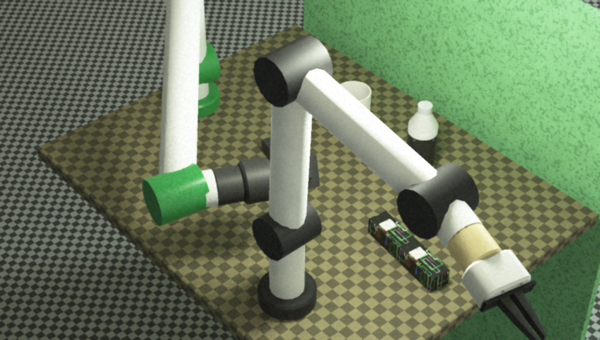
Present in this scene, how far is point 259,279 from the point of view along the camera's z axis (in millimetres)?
2099

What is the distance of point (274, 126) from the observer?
5.772ft

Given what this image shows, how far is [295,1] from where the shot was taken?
428.3 centimetres

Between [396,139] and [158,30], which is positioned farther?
[158,30]

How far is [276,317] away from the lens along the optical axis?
2016 mm

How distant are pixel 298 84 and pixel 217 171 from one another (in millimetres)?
389

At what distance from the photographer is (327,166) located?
92.68 inches

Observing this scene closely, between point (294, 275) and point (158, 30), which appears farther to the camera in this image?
point (158, 30)

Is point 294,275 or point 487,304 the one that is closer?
point 487,304

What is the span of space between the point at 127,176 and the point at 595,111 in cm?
97.1

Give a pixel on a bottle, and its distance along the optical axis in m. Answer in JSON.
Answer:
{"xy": [423, 132], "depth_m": 2.255}

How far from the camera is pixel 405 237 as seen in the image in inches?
84.01

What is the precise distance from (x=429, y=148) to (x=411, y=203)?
674 millimetres

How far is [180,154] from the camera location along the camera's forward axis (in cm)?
200.9

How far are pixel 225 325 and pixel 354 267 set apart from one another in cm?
27.8

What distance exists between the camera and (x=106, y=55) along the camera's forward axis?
3993 millimetres

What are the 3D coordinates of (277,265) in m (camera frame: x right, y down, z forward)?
(-0.040, 0.171, 1.963)

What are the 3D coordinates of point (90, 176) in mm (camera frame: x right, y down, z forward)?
(-444, 14, 2326)
